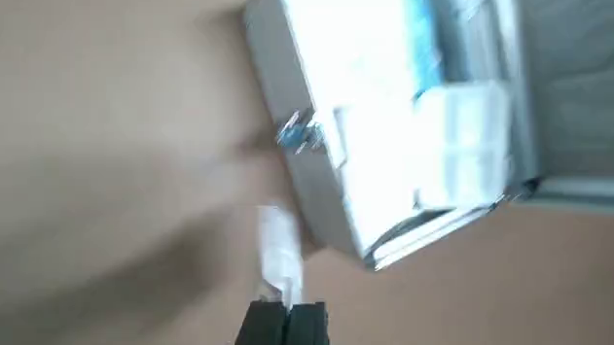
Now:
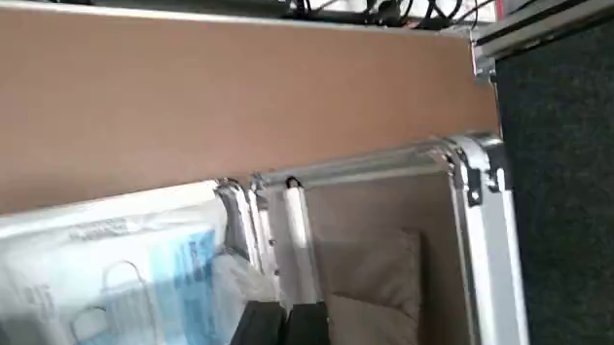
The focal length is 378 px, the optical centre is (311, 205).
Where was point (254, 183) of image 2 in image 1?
out of view
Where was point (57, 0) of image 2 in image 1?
out of view
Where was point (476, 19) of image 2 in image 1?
out of view
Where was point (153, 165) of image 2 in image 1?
out of view
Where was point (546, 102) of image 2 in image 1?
out of view
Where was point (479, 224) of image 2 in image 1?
out of view
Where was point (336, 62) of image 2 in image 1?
out of view
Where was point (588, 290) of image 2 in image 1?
out of view
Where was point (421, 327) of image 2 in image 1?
out of view
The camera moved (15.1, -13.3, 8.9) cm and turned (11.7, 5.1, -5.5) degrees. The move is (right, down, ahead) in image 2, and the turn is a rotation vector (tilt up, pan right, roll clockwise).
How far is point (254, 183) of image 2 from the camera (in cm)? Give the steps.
In image 1: out of view, so can't triangulate
Estimated depth ≈ 25.2 cm
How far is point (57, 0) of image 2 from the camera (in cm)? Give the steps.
In image 1: out of view, so can't triangulate
Estimated depth ≈ 30.8 cm
